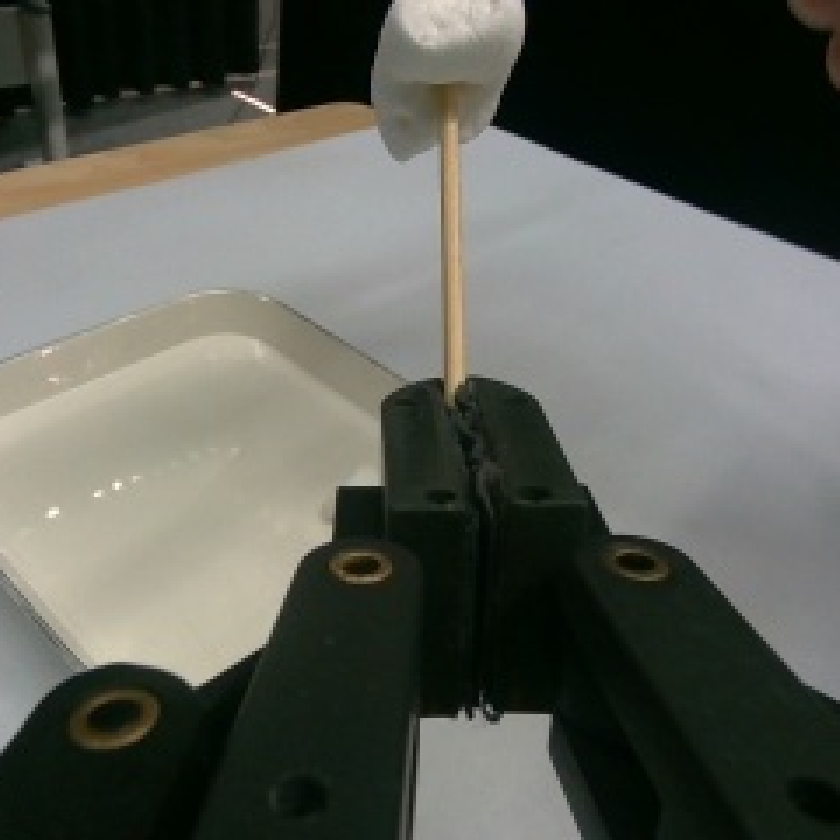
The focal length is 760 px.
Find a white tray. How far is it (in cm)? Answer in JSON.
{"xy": [138, 460], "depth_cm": 26.0}
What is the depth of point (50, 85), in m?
1.569
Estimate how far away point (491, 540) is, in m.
0.083
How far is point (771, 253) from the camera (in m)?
0.467
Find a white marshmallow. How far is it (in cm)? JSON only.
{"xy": [449, 43], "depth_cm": 15.5}
